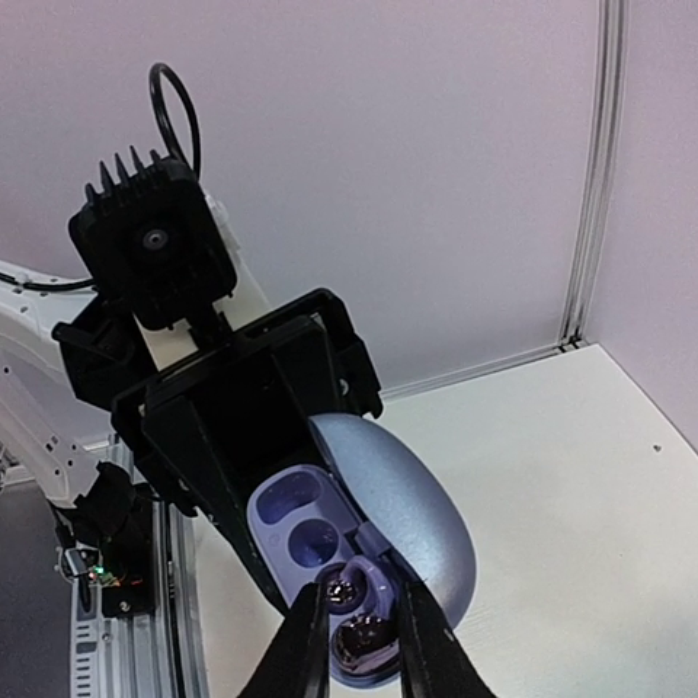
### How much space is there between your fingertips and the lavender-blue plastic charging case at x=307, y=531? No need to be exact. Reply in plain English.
From the end effector fingertips to the lavender-blue plastic charging case at x=307, y=531 it is 3 centimeters.

